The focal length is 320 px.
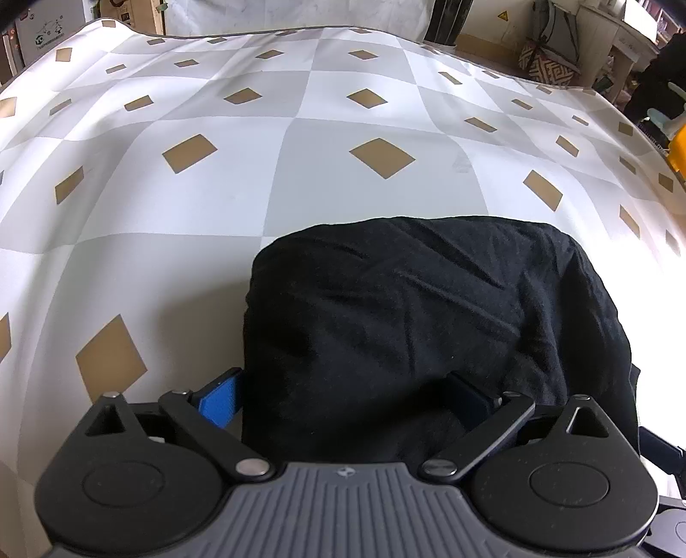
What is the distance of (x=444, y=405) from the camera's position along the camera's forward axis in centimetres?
13.2

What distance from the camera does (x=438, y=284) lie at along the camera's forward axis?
0.479ft

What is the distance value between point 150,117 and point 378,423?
42.8cm

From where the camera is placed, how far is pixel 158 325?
16.1 cm

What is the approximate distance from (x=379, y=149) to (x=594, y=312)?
21.3 cm

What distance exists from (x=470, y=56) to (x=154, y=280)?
1910 millimetres

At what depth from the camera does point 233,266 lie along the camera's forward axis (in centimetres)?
18.6

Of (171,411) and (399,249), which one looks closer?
(171,411)

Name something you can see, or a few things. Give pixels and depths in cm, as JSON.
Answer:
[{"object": "patterned bag", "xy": [550, 64], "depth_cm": 109.9}]

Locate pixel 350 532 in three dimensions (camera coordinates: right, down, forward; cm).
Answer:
(0.1, 3.9, 4.3)

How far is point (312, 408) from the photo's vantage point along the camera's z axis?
12.3 centimetres

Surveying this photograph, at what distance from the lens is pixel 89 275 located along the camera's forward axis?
0.171 m

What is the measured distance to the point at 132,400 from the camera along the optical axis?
138mm

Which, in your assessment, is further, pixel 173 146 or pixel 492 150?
pixel 492 150

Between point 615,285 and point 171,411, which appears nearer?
point 171,411

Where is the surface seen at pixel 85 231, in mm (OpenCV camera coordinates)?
(-213, -53, 193)

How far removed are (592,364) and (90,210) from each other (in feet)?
1.293

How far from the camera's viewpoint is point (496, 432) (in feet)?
0.236
